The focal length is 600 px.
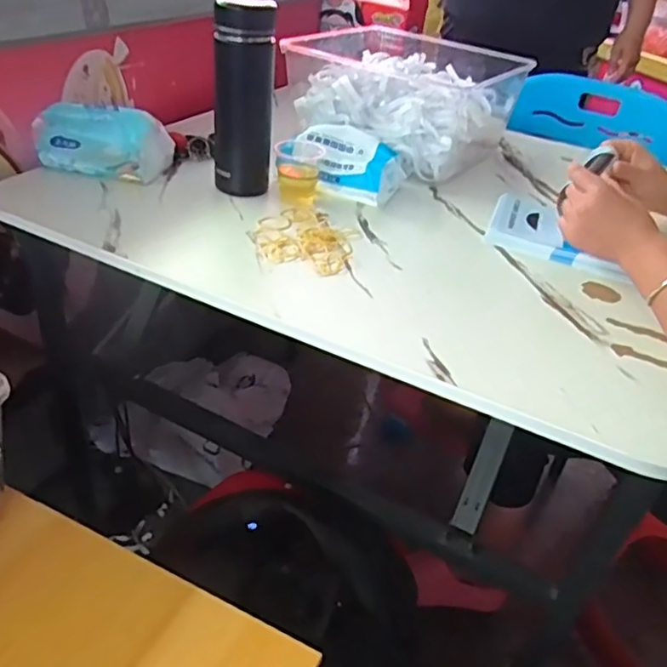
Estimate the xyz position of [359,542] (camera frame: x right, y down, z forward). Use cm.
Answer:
(4.2, 33.8, 97.8)

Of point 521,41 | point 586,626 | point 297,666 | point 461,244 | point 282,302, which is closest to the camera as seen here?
point 297,666

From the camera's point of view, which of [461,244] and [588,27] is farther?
[588,27]

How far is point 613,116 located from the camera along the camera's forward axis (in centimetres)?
126.4

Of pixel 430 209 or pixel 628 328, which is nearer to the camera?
pixel 628 328

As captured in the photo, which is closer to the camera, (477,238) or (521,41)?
(477,238)

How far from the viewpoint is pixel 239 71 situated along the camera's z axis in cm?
69.4

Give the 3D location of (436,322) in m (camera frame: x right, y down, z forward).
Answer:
(0.098, -0.010, 0.578)

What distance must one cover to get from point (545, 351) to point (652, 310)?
14.1cm

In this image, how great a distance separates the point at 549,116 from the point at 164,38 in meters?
0.802

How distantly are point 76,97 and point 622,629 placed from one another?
1384 millimetres

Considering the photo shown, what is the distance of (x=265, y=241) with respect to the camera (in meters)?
0.673

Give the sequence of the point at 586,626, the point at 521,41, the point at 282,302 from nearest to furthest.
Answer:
1. the point at 282,302
2. the point at 586,626
3. the point at 521,41

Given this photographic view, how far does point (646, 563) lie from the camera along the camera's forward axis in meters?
1.273

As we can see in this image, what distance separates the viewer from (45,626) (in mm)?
475

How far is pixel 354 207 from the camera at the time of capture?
786 mm

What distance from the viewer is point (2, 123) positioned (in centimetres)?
74.6

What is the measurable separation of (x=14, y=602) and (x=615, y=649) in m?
0.972

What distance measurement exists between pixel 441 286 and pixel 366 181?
0.218 meters

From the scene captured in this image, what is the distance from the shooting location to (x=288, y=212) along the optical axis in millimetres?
746

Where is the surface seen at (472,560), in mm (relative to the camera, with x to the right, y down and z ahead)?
(150, 245, 651)

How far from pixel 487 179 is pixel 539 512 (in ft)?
2.679

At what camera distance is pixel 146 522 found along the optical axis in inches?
47.57
